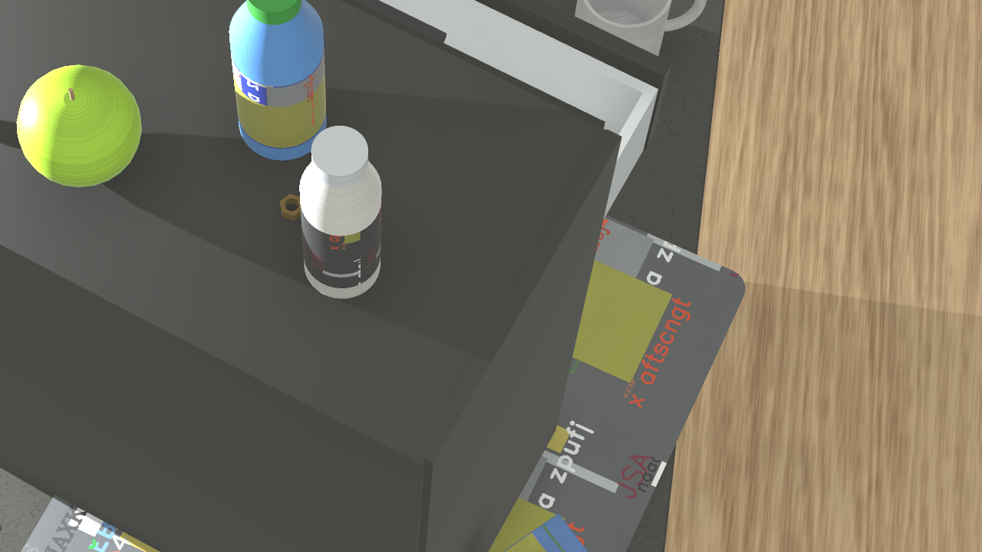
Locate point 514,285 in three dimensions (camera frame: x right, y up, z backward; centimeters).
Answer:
(1.4, -0.6, -128.4)

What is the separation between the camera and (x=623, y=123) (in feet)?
5.162

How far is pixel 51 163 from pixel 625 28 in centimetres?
70.6

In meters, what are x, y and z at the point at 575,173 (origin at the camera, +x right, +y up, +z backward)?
(0.050, 0.061, -1.317)

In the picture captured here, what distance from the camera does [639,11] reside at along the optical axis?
1.946 meters

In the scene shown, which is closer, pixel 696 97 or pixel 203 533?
pixel 203 533

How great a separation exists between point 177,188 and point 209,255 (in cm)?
4.8

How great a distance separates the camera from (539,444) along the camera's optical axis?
67.89 inches

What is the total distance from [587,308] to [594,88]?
328 mm

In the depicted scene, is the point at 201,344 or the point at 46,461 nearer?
the point at 201,344

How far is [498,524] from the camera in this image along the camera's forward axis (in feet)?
5.631

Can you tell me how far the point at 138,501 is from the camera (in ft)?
5.342

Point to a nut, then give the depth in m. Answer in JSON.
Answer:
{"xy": [288, 201], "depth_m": 1.295}

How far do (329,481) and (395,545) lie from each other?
7.4 centimetres

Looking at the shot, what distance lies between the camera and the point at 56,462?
1.654 metres

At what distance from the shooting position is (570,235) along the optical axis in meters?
1.322

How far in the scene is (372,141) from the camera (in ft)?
4.327

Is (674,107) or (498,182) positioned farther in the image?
(674,107)
